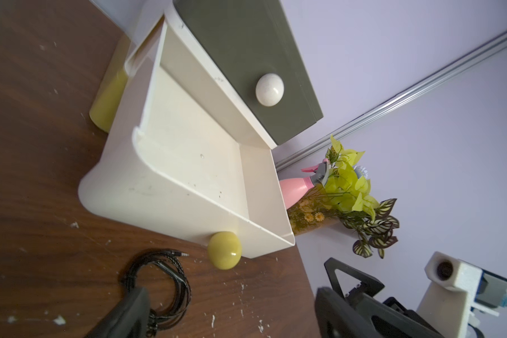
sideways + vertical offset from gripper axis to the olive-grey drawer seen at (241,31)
It's 0.1 in right and 4.9 in up.

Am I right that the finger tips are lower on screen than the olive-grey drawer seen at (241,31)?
Yes.

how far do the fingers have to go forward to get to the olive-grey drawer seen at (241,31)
5.6 in in the pointing direction.

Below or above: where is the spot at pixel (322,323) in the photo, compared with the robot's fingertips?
In the photo, the spot at pixel (322,323) is below the robot's fingertips.

